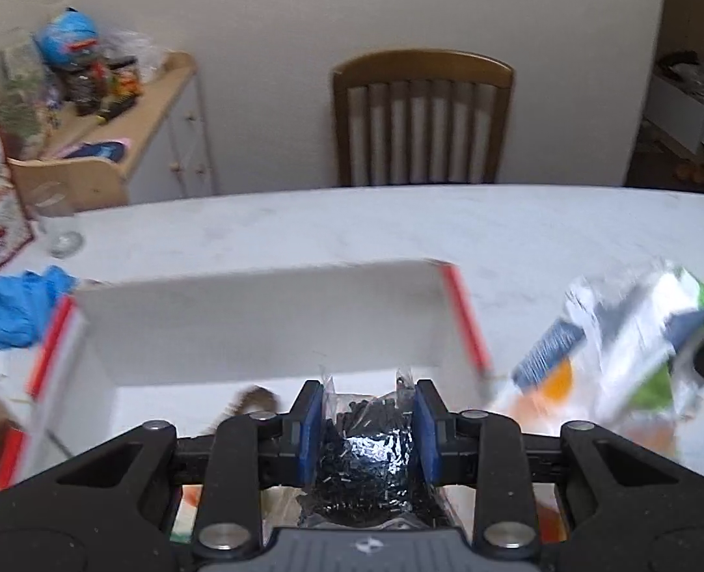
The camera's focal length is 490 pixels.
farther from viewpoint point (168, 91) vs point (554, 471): Point (168, 91).
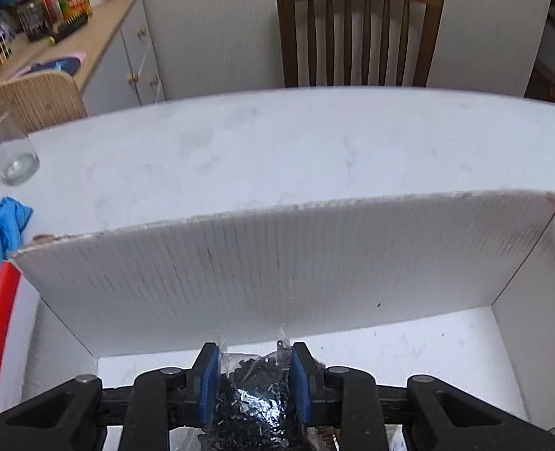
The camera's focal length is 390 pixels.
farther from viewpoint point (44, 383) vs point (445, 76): Point (445, 76).
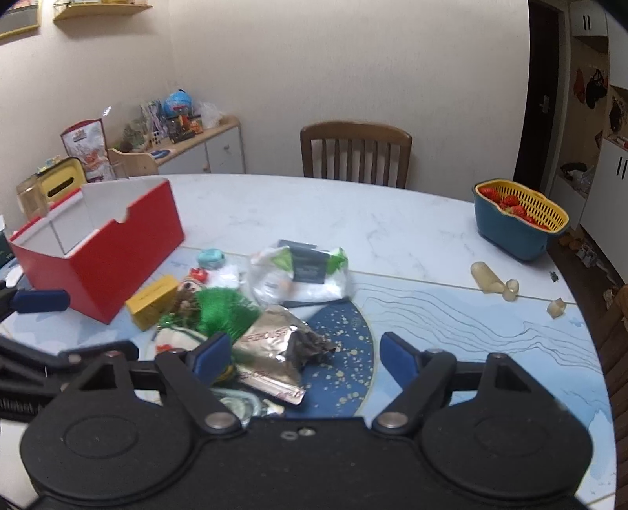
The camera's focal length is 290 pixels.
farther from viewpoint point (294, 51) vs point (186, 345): Point (294, 51).
